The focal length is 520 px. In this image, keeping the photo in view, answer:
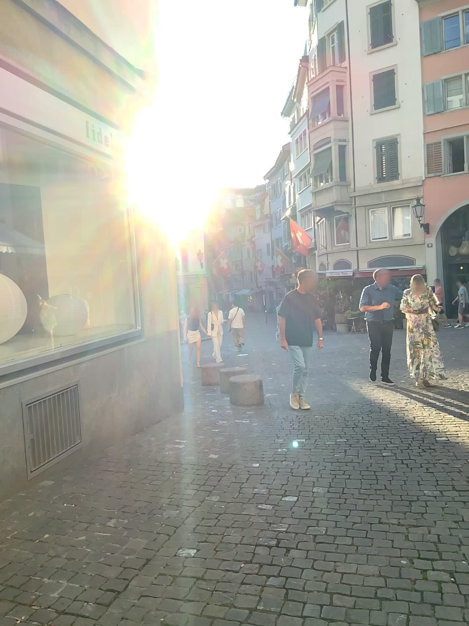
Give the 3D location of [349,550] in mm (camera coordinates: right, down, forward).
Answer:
(630, 1325, 2828)

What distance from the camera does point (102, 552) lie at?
288 cm

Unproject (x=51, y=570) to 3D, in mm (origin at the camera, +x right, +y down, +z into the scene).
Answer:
(-945, 1366, 2699)

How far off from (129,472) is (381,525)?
6.71 ft

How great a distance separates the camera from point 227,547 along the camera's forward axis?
9.53ft

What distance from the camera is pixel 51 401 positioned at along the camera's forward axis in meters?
4.25

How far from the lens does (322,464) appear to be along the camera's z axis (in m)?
4.34

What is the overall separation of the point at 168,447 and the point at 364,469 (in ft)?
5.99

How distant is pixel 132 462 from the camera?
14.6 ft

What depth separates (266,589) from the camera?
2.48m

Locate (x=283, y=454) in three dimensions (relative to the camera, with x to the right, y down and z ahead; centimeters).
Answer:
(45, 133, 467)

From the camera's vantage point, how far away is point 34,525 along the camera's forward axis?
3205mm

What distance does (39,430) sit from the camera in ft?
13.4

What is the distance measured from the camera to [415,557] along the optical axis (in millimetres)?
2715

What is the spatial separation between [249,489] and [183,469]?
71 centimetres
